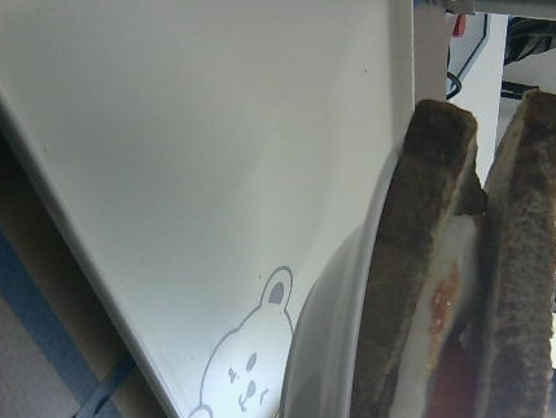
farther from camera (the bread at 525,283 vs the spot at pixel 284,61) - the spot at pixel 284,61
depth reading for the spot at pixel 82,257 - 7 inches
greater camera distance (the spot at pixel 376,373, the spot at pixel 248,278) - the spot at pixel 248,278
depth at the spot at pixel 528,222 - 5 inches
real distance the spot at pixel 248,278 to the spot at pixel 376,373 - 7 inches
